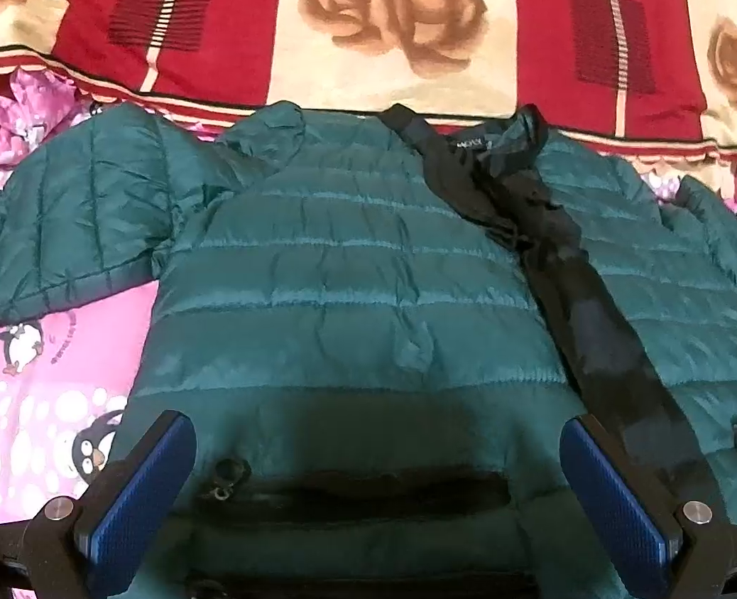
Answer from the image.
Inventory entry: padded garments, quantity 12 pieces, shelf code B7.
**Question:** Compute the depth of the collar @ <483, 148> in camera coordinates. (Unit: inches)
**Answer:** Approximately 15.8 inches

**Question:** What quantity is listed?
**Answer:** The listed quantity is 12 pieces.

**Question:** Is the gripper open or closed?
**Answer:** The gripper is open.

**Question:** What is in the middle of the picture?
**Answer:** A teal quilted jacket.

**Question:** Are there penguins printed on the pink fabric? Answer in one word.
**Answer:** Yes

